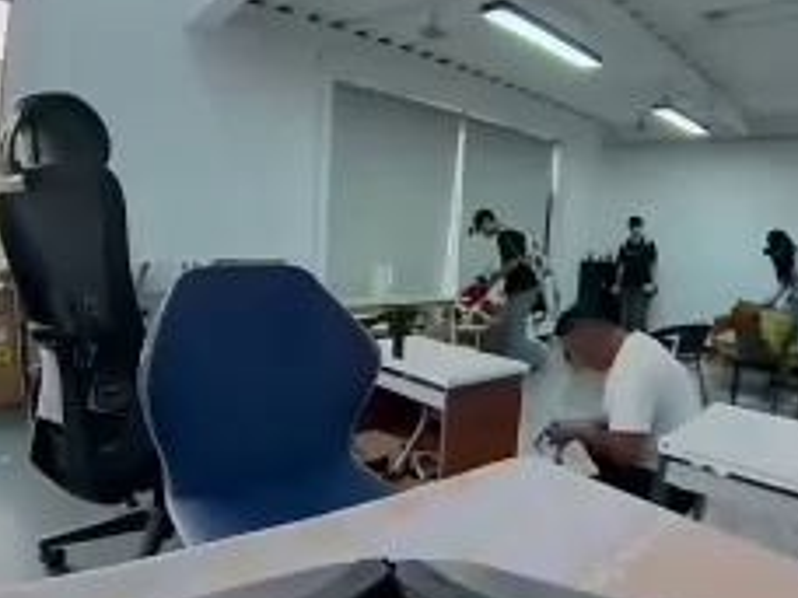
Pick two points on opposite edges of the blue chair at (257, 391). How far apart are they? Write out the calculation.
True size ≈ 44.4 cm
Edge pixels: (145, 417), (380, 363)
Size in the image = √((380 − 145)² + (417 − 363)²) = 241 px
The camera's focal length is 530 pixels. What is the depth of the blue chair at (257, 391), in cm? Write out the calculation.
Depth = focal length × true size / size in the image = 530 × 44.4 / 241 = 97.6 cm
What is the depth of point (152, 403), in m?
0.806
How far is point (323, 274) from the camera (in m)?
4.283
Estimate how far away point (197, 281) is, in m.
0.915
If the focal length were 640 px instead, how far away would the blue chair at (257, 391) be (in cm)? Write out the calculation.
Depth = focal length × true size / size in the image = 640 × 44.4 / 241 = 117.9 cm
